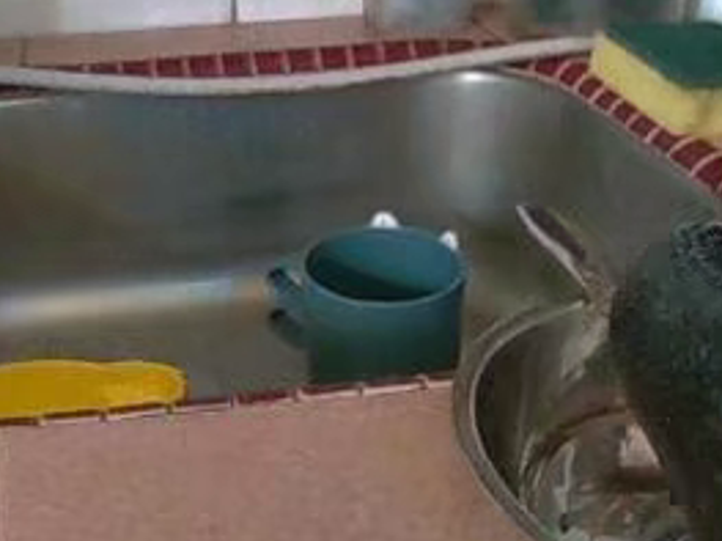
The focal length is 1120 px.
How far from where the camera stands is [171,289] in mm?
650

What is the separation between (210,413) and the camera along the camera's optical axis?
12.86 inches

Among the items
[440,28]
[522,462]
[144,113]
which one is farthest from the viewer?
[440,28]

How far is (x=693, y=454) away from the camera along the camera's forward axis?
9.6 cm

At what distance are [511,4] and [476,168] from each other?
0.098 m

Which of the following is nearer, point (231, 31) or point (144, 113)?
point (144, 113)

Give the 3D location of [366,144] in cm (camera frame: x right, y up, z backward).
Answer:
(0.2, 7.4, -65.0)

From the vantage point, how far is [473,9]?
2.241 ft

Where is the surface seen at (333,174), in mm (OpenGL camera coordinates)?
(-17, 57, -655)

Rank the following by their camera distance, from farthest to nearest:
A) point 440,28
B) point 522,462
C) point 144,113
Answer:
1. point 440,28
2. point 144,113
3. point 522,462

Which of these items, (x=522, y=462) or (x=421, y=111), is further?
(x=421, y=111)

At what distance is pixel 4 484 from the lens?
0.292m

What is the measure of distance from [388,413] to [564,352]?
0.173 ft

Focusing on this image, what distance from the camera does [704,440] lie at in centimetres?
9.4

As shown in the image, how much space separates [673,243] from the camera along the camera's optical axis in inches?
4.00

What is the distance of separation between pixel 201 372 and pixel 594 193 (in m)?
0.230

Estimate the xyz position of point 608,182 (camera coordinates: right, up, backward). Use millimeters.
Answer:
(124, 46, -586)

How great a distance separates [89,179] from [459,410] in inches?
14.90

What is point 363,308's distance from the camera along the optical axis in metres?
0.520

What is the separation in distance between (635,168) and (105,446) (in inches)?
13.47

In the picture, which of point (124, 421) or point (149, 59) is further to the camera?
point (149, 59)

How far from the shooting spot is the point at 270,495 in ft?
0.974

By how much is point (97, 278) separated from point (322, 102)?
166 mm
